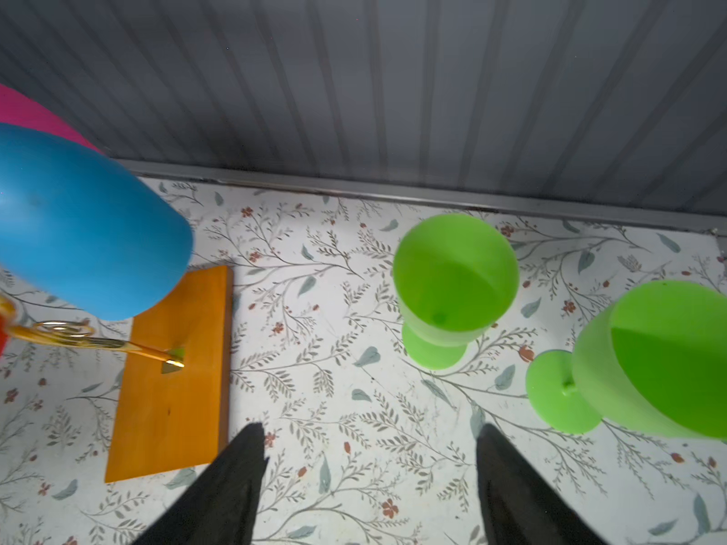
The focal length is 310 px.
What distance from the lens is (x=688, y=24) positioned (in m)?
0.23

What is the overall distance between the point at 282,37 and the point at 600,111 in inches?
12.87

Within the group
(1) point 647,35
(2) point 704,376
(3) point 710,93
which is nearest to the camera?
(2) point 704,376

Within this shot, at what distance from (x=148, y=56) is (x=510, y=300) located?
18.27 inches

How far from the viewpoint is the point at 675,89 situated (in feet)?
0.87

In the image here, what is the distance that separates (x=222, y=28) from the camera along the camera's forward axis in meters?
0.31

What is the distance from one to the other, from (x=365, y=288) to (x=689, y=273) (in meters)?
0.37

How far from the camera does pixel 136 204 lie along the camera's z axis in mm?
181

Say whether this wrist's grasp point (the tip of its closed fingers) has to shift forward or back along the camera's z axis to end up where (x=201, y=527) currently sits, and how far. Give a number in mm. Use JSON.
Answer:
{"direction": "back", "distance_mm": 33}

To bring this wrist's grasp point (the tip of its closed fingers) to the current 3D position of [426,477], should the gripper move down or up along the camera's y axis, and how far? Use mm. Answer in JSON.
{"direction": "down", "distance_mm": 137}

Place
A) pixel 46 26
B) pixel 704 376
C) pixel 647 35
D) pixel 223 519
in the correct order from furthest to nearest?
1. pixel 46 26
2. pixel 647 35
3. pixel 704 376
4. pixel 223 519

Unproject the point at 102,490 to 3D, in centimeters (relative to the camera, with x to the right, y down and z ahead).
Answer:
(-28.0, 21.9, 34.1)

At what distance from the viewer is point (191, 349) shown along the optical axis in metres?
0.37

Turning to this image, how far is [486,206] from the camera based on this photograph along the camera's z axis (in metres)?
0.41

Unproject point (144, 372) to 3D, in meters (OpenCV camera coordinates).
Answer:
(-0.252, 0.107, 0.363)

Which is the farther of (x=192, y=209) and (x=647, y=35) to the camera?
(x=192, y=209)

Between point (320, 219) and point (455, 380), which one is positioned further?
point (320, 219)

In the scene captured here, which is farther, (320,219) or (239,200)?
(239,200)

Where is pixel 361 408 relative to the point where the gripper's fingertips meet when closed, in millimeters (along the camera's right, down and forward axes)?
(-5, 88, 238)

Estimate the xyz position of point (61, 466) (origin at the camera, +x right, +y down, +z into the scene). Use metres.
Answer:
(-0.339, 0.204, 0.357)

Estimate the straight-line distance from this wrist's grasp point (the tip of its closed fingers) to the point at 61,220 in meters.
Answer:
0.17

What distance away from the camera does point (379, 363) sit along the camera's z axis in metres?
0.35

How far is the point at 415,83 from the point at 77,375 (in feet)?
1.71

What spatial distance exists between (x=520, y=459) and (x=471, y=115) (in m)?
0.34

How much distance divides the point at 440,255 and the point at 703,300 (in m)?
0.16

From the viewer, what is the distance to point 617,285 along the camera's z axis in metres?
0.34

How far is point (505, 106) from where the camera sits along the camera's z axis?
31.2 centimetres
